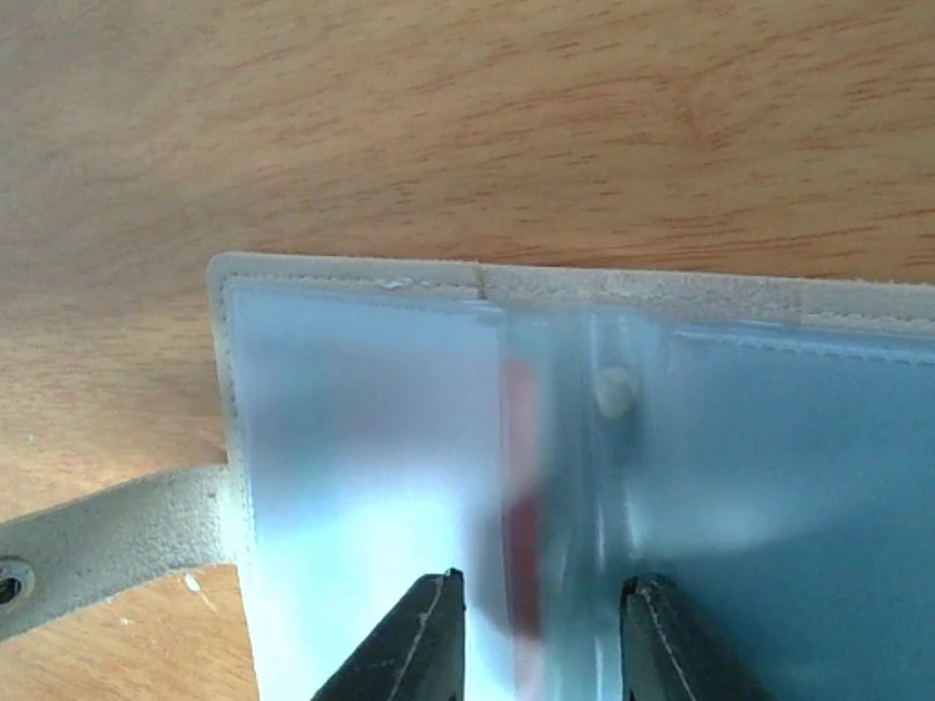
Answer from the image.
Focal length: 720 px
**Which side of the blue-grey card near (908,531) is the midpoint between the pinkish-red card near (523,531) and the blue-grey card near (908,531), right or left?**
Left.

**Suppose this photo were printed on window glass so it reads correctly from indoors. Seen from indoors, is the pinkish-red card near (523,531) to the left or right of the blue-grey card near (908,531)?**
Left.

